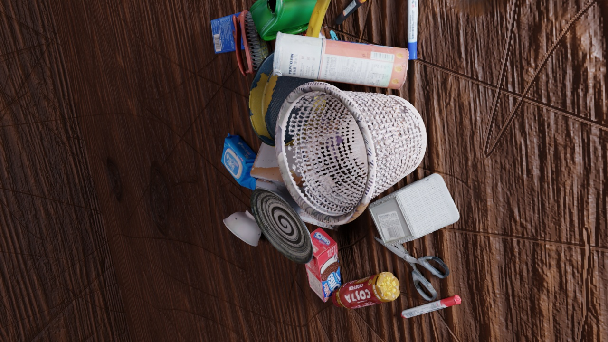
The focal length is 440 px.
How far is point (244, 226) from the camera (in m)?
1.173
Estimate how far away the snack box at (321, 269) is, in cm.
94.8
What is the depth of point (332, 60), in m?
0.683
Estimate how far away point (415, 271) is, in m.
0.821
